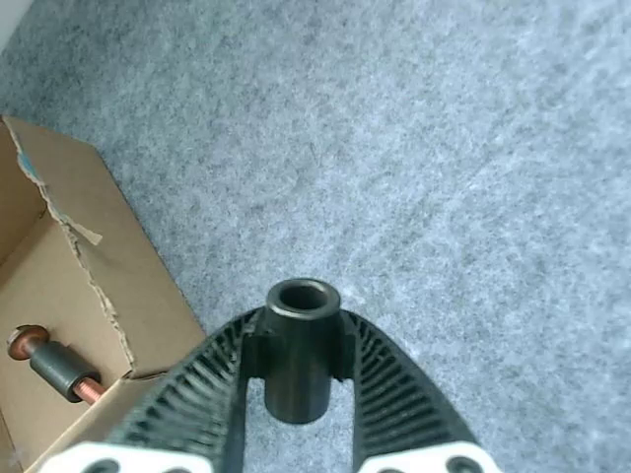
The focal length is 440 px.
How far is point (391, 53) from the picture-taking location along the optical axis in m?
0.187

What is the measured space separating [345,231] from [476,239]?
0.171ft

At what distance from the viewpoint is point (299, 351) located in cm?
10.8

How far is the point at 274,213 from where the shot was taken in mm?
201

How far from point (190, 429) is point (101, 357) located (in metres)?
0.181

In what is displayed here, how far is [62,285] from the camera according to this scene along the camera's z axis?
25.3 cm

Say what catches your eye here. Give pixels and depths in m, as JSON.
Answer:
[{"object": "black tubular sleeve", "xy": [301, 364], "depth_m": 0.110}]

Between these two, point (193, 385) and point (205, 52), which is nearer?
point (193, 385)

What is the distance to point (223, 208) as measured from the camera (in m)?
0.214

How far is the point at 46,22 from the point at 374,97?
0.246 m

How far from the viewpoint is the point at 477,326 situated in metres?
0.160

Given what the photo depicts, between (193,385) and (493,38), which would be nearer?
(193,385)

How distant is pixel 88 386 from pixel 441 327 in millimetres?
175

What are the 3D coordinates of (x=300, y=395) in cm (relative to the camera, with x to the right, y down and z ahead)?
(-0.7, 4.1, 11.5)

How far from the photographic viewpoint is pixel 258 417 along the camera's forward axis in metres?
0.192

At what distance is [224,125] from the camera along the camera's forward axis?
220mm

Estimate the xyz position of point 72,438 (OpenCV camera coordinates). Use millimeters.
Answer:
(-94, 74, 164)
